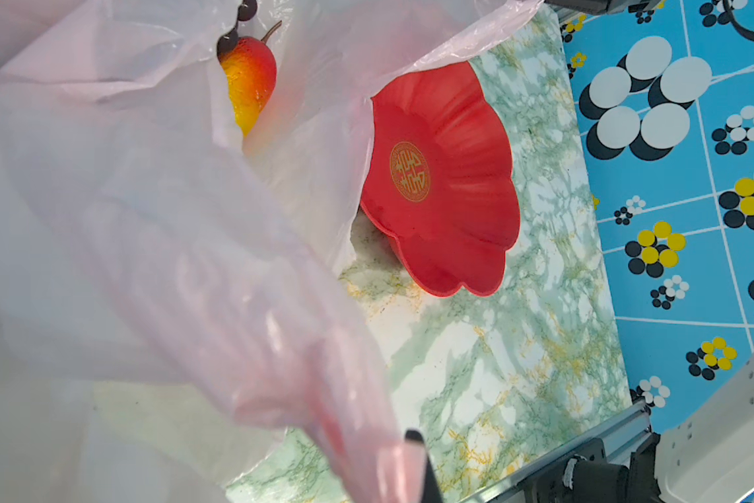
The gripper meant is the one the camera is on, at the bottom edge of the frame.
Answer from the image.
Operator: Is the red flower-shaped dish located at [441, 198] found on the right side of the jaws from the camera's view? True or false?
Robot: True
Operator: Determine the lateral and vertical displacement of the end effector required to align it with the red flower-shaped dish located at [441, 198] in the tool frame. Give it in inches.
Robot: Right by 2.2 in / down by 5.0 in
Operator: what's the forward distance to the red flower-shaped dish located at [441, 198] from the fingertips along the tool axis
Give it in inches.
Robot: 14.6 in
